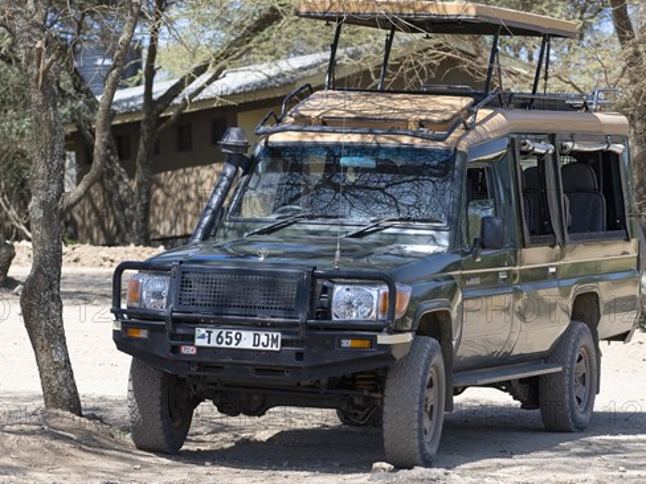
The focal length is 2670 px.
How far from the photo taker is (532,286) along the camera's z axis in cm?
1910

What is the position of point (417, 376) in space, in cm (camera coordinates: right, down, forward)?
(55, 78, 1544)

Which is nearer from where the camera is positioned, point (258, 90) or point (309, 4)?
point (309, 4)

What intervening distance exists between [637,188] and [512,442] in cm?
1628

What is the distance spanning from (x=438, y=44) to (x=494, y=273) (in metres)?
20.0

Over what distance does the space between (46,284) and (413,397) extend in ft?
11.6

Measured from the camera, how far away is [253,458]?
56.6 ft

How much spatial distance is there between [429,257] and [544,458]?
6.28 ft

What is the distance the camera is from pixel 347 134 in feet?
58.9

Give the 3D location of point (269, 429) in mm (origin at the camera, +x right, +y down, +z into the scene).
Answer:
(-394, 1375, 19624)

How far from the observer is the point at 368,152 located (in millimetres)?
17861

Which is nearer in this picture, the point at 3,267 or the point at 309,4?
the point at 309,4

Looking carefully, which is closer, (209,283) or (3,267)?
(209,283)

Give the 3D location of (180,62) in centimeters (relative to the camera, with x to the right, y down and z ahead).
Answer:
(-293, -369, 5500)

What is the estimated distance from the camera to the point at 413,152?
17.8 metres

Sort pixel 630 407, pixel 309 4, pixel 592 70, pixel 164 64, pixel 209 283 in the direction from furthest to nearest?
1. pixel 164 64
2. pixel 592 70
3. pixel 630 407
4. pixel 309 4
5. pixel 209 283

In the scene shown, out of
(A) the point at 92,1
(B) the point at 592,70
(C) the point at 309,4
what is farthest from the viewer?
(A) the point at 92,1

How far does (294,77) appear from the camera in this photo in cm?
5030

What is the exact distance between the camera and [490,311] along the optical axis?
1785cm

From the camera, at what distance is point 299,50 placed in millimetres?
50242

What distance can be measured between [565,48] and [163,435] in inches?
821

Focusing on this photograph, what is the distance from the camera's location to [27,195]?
56.9 metres

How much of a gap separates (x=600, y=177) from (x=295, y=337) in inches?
304
